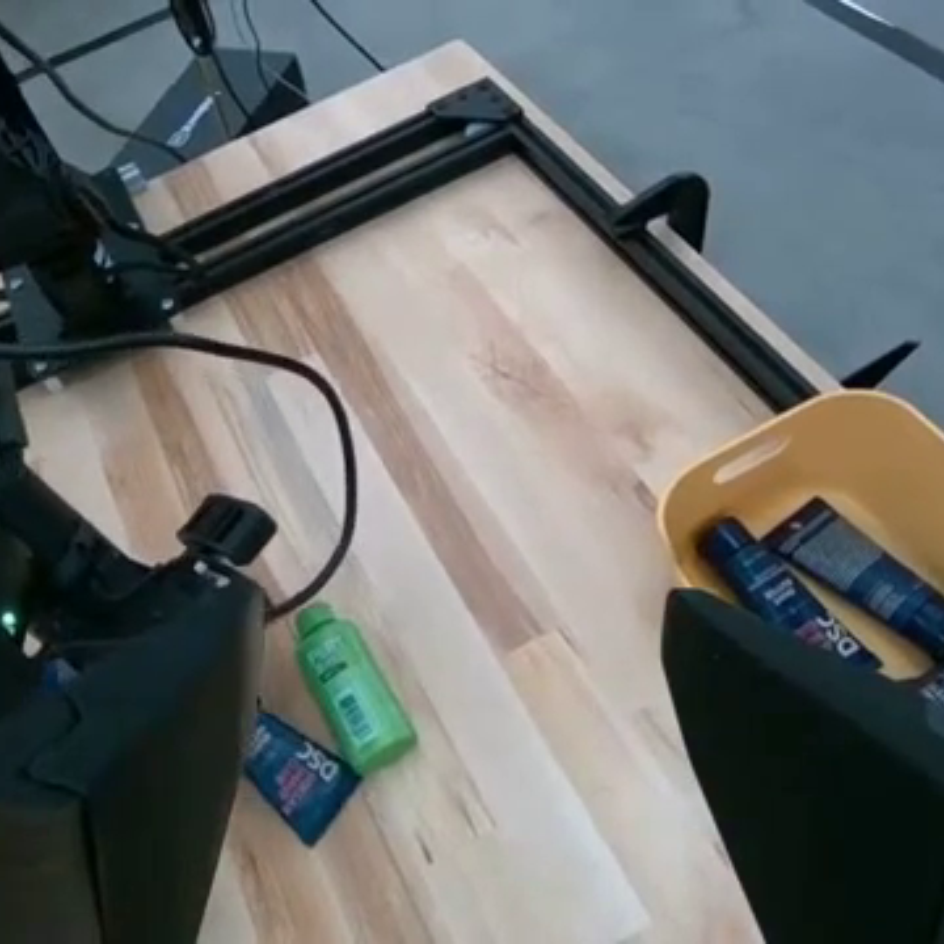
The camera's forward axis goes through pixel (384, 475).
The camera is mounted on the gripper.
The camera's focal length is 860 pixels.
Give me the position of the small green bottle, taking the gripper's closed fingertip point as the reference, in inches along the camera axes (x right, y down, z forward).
-1.1, 3.8, 13.8

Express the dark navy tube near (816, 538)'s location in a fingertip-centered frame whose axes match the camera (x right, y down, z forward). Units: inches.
8.9, 0.6, 14.0

